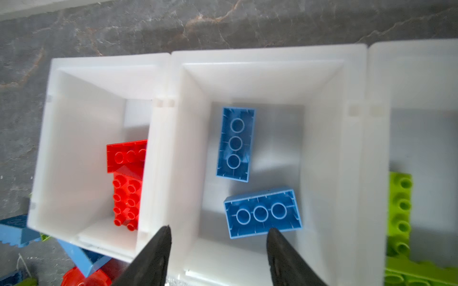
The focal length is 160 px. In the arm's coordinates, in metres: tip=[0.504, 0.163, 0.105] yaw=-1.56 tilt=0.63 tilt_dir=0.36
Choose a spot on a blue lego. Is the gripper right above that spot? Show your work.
Blue lego: at (260, 211)
Spot straight below the gripper: (232, 208)
Gap right in the image ≈ 0.025 m
Gap up in the image ≈ -0.001 m
Image right, in the arm's axes = (cos(yaw), sin(yaw)) = (cos(-1.56), sin(-1.56)) = (0.011, -1.000)
Image up, in the arm's axes = (-sin(yaw), cos(yaw)) = (1.000, 0.011)
Move = gap right * image right + gap up * image up = 0.025 * (0.011, -1.000) + (-0.001) * (1.000, 0.011) = (-0.001, -0.025) m
Goal = tip + move = (0.504, 0.163) + (-0.001, -0.025) = (0.503, 0.138) m
Length of the move = sqrt((-0.001)^2 + (-0.025)^2) = 0.025 m
Lined up (within 0.02 m)? 0.025 >= 0.02, so no
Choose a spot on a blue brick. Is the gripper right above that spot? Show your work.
Blue brick: at (88, 260)
Spot straight below the gripper: (232, 208)
Gap right in the image ≈ -0.161 m
Gap up in the image ≈ -0.061 m
Image right, in the arm's axes = (cos(yaw), sin(yaw)) = (cos(-1.56), sin(-1.56)) = (0.011, -1.000)
Image up, in the arm's axes = (-sin(yaw), cos(yaw)) = (1.000, 0.011)
Move = gap right * image right + gap up * image up = -0.161 * (0.011, -1.000) + (-0.061) * (1.000, 0.011) = (-0.063, 0.160) m
Goal = tip + move = (0.504, 0.163) + (-0.063, 0.160) = (0.441, 0.323) m
Length of the move = sqrt((-0.063)^2 + 0.160^2) = 0.172 m
Lined up (within 0.02 m)? 0.172 >= 0.02, so no
